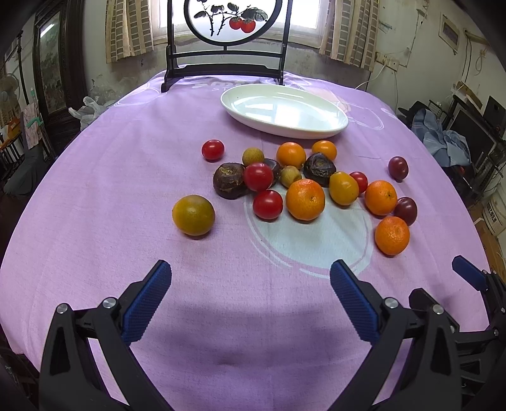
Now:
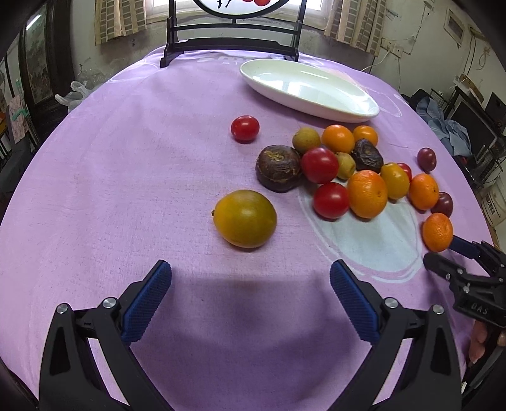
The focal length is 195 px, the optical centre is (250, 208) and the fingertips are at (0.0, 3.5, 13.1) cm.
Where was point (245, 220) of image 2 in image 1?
[187, 215]
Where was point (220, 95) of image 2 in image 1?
[204, 121]
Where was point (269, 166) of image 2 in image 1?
[219, 179]
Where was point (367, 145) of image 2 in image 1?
[320, 158]
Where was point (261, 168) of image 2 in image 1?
[215, 181]
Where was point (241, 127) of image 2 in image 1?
[209, 149]
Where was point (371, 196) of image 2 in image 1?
[302, 201]
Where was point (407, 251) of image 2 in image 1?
[350, 252]
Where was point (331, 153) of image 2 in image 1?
[275, 166]
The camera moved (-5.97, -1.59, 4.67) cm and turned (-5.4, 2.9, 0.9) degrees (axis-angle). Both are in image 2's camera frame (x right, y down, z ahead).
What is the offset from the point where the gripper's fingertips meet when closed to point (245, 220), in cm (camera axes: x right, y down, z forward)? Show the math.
In image 1: (187, 215)
Lens distortion: small
Without the rotation = (187, 215) rotated by (5.4, -2.9, -0.9) degrees = (176, 198)
Parallax in x = 176 - 245 = -69 px
Pixels from centre = 176 - 250 = -74 px
Depth = (focal length * move right - pixels from centre * move ahead) / parallax = (195 * (-5.97) - (-74) * 4.67) / (-69) = (-1164.15 - (-345.58)) / (-69) = -818.57 / (-69) = 11.9 cm
Right of the camera = (x - centre x) * depth / focal length = (245 - 250) * 11.9 / 195 = -0.3 cm
Down from the camera = (y - centre y) * depth / focal length = (220 - 208) * 11.9 / 195 = 0.7 cm
Offset = (right, down, depth) - fingertips = (-0.3, 0.7, 11.9) - (0.0, 3.5, 13.1) = (-0.3, -2.8, -1.2) cm
Between the fingers? no
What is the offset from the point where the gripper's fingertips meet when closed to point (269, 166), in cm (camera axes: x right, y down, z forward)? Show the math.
In image 1: (219, 179)
Lens distortion: small
Without the rotation = (219, 179) rotated by (5.4, -2.9, -0.9) degrees = (207, 160)
Parallax in x = 207 - 269 = -62 px
Pixels from centre = 207 - 250 = -43 px
Depth = (focal length * move right - pixels from centre * move ahead) / parallax = (195 * (-5.97) - (-43) * 4.67) / (-62) = (-1164.15 - (-200.81)) / (-62) = -963.34 / (-62) = 15.5 cm
Right of the camera = (x - centre x) * depth / focal length = (269 - 250) * 15.5 / 195 = 1.5 cm
Down from the camera = (y - centre y) * depth / focal length = (166 - 208) * 15.5 / 195 = -3.3 cm
Offset = (right, down, depth) - fingertips = (1.5, -3.3, 15.5) - (0.0, 3.5, 13.1) = (1.5, -6.8, 2.4) cm
Between the fingers? no
